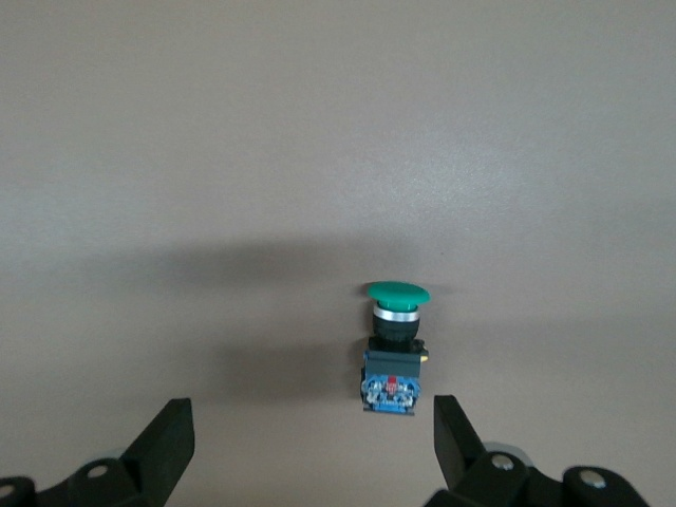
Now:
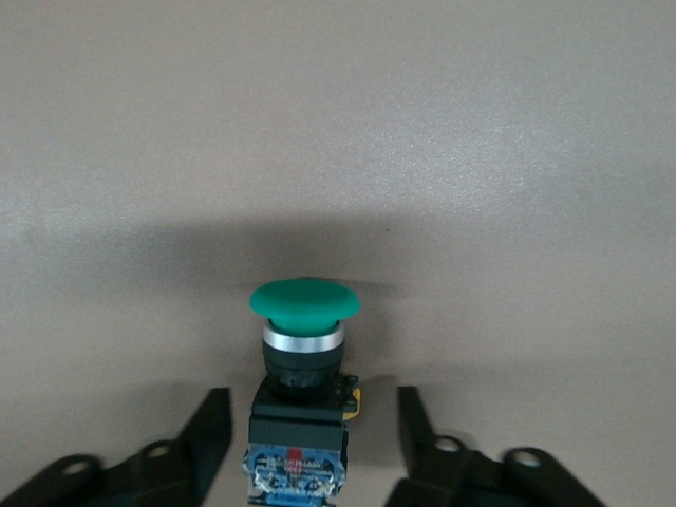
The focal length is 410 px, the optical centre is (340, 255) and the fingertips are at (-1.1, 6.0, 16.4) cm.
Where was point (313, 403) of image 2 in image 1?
[403, 351]
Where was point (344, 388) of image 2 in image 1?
[418, 345]
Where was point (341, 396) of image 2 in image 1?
[417, 349]
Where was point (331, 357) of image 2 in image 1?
[413, 325]
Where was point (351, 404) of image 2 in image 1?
[424, 352]
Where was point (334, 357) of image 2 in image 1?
[415, 326]
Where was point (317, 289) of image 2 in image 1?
[404, 287]
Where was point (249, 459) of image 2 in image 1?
[365, 384]
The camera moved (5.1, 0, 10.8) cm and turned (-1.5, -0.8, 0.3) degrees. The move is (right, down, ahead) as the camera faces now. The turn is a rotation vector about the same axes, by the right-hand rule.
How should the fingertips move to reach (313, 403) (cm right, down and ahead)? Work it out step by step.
Same point in image 1: (403, 351)
Lens distortion: small
Corrected for the turn = (403, 351) rotated by (1.5, 0.8, -0.3) degrees = (409, 340)
Disparity in x = 409 - 313 = 96 px
Pixels from centre = 409 - 340 = 69 px
Depth = (focal length * move right - pixels from centre * move ahead) / disparity = (410 * 5.1 - 69 * 10.8) / 96 = (2091 - 745.2) / 96 = 1345.8 / 96 = 14.0 cm
Right of the camera = (x - centre x) * depth / focal length = (313 - 340) * 14.0 / 410 = -0.9 cm
Down from the camera = (y - centre y) * depth / focal length = (403 - 255) * 14.0 / 410 = 5.1 cm
Offset = (right, down, depth) - fingertips = (-0.9, 5.1, 14.0) - (-1.1, 6.0, 16.4) = (0.2, -0.9, -2.4) cm
Between the fingers? maybe
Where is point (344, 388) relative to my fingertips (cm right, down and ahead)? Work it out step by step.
Same point in image 1: (418, 345)
Lens distortion: small
Corrected for the turn = (418, 345) rotated by (1.5, 0.8, -0.3) degrees = (424, 334)
Disparity in x = 424 - 344 = 80 px
Pixels from centre = 424 - 340 = 84 px
Depth = (focal length * move right - pixels from centre * move ahead) / disparity = (410 * 5.1 - 84 * 10.8) / 80 = (2091 - 907.2) / 80 = 1183.8 / 80 = 14.8 cm
Right of the camera = (x - centre x) * depth / focal length = (344 - 340) * 14.8 / 410 = 0.1 cm
Down from the camera = (y - centre y) * depth / focal length = (388 - 255) * 14.8 / 410 = 4.8 cm
Offset = (right, down, depth) - fingertips = (0.1, 4.8, 14.8) - (-1.1, 6.0, 16.4) = (1.2, -1.2, -1.6) cm
Between the fingers? maybe
